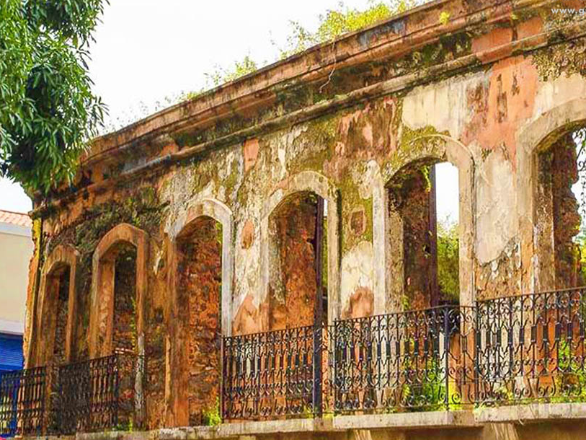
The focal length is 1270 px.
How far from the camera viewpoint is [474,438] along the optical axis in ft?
35.0

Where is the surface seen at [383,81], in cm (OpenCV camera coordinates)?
(87, -133, 1217)

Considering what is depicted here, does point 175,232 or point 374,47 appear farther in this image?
point 175,232

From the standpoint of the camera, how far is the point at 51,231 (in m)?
17.7

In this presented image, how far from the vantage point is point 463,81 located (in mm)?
11375

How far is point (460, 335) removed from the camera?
1092 cm

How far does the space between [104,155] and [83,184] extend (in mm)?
887

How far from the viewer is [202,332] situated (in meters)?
14.7

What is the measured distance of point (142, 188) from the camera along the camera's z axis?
15708 millimetres

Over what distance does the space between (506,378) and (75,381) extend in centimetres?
703

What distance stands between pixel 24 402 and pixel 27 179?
15.1 ft

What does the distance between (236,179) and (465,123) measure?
138 inches

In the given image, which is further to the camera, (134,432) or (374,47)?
(134,432)

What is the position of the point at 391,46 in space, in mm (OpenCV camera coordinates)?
(917, -1622, 11850)

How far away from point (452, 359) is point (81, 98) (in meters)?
5.09

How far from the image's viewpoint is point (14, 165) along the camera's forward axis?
13473 millimetres

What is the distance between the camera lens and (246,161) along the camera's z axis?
13912mm

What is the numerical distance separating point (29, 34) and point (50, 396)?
5642mm

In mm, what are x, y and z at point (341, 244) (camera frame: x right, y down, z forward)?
(474, 237, 12449)

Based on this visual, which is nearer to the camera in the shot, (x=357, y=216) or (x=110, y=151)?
(x=357, y=216)

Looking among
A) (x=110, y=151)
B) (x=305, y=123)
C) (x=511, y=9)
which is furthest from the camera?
(x=110, y=151)

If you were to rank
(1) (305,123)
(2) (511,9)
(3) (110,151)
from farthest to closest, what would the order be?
1. (3) (110,151)
2. (1) (305,123)
3. (2) (511,9)

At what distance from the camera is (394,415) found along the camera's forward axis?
433 inches
